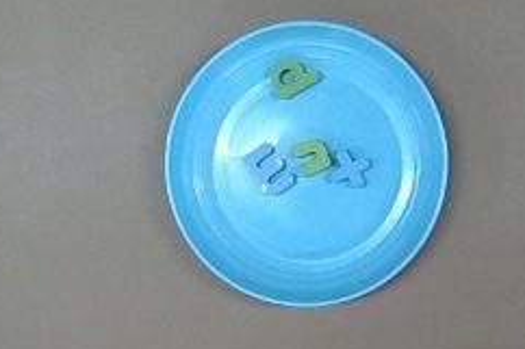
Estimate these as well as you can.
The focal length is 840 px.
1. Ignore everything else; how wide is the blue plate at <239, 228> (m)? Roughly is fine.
0.20 m.
